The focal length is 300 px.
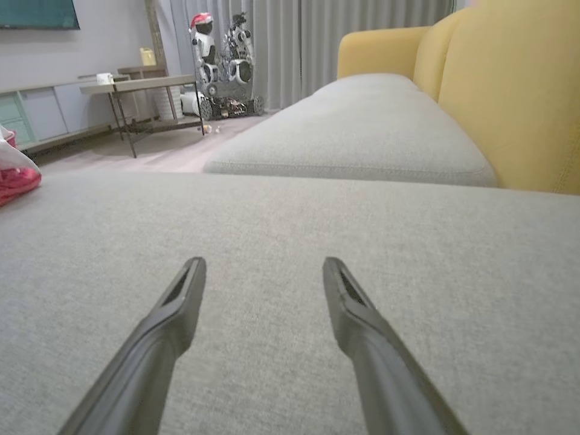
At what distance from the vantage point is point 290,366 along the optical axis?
12.8 centimetres

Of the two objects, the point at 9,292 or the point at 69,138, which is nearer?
the point at 9,292

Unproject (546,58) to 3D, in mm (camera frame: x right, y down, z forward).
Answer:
(376, -233, 474)

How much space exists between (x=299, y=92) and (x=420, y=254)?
3.68 m

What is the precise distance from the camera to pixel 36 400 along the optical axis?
0.376 ft

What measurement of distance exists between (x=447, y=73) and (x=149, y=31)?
3176mm

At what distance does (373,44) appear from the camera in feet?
8.14

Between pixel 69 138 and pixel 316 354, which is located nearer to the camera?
pixel 316 354

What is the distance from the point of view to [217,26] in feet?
11.39

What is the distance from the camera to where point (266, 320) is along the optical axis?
0.495ft

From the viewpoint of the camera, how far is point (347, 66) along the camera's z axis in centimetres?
260.9

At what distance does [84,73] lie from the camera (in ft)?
8.05

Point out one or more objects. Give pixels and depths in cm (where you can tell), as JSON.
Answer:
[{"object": "side table", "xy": [138, 90]}, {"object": "yellow backrest", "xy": [538, 90], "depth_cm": 48.2}]

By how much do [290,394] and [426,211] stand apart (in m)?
0.20

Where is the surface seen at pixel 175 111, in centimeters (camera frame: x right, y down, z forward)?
(-121.8, -112.8, 315.3)

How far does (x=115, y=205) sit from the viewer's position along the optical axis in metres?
0.30

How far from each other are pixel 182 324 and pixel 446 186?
1.056 ft

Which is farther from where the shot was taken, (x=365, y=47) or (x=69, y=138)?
(x=365, y=47)
